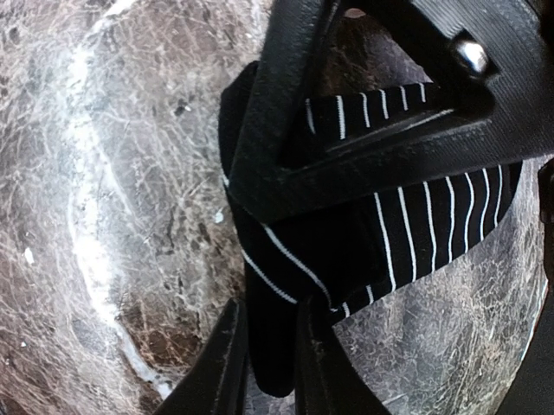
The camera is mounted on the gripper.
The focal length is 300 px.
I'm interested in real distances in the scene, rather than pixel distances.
The Euclidean distance from the spot at pixel (x=228, y=194) to the spot at pixel (x=205, y=394) measures fifty-seven millimetres.
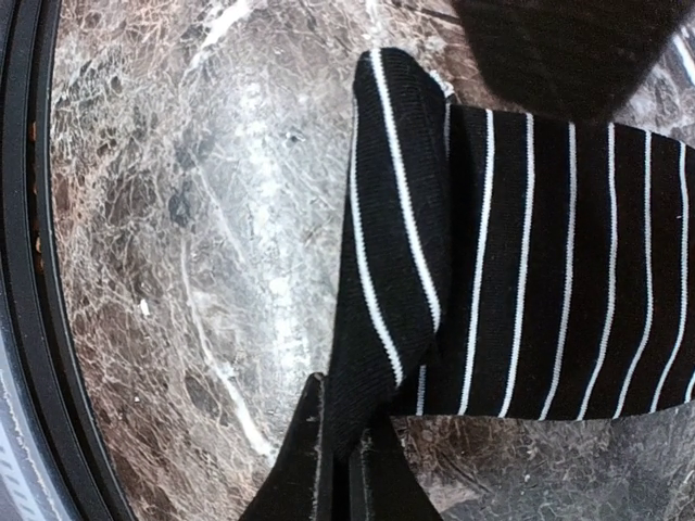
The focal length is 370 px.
The Euclidean distance from the spot at pixel (x=487, y=237) to the spot at pixel (x=187, y=149) measures eighty-three millimetres.
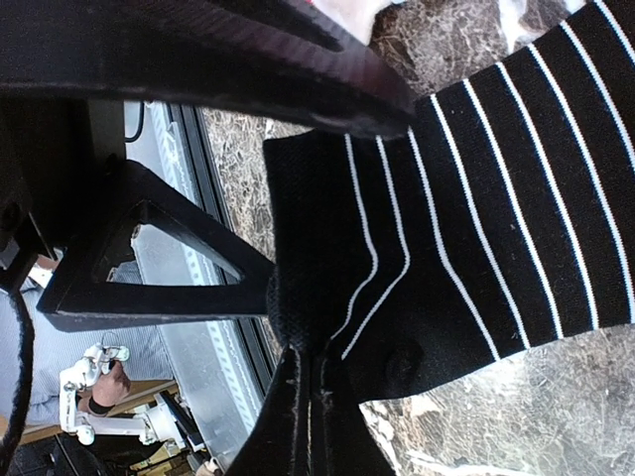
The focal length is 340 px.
The Euclidean distance from the spot at pixel (x=457, y=323) to the spot at pixel (x=444, y=90) measures seventy millimetres.
